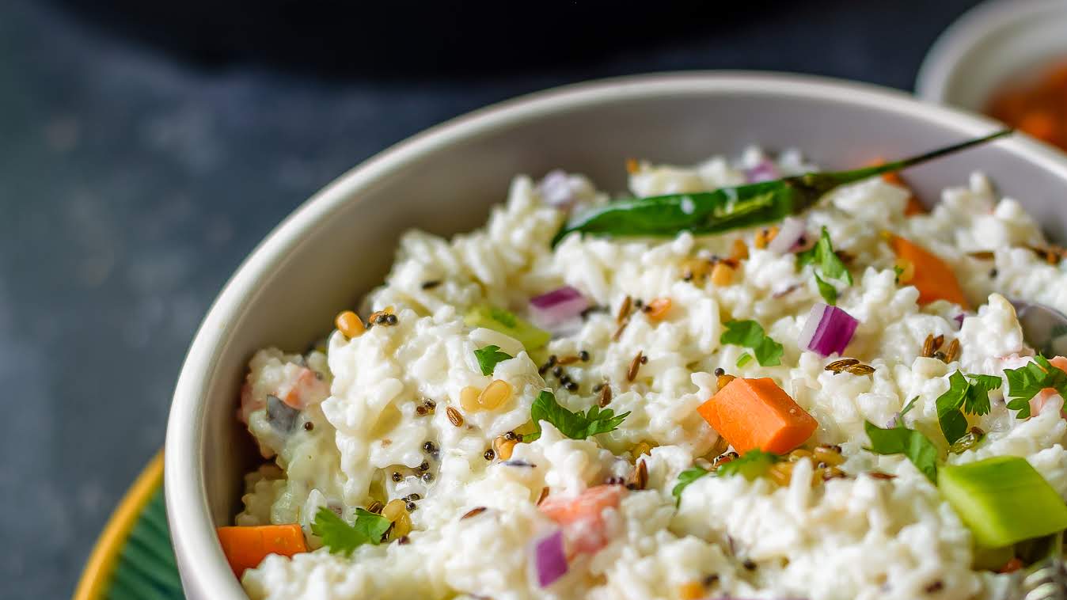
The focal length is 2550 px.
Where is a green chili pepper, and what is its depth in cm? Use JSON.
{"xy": [738, 202], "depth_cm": 37.6}
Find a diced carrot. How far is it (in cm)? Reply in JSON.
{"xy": [757, 417], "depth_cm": 33.3}
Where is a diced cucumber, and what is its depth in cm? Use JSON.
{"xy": [1004, 500], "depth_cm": 31.6}
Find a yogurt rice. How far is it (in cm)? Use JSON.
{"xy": [701, 558], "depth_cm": 31.6}
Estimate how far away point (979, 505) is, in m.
0.316
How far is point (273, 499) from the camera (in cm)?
34.6
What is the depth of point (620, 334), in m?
0.358
